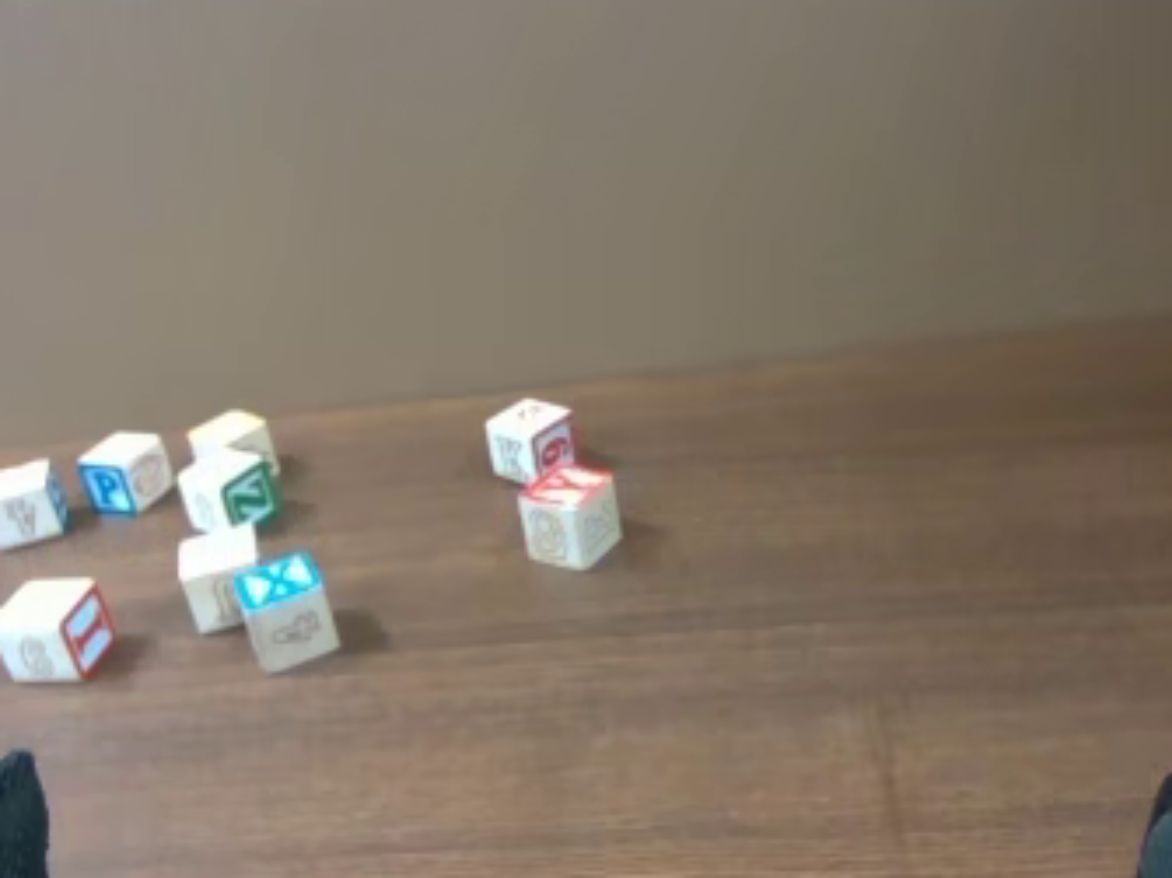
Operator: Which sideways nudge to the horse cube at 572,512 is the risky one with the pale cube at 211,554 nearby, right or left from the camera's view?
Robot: left
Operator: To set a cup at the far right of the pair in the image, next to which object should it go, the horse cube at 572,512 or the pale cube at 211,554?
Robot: the horse cube
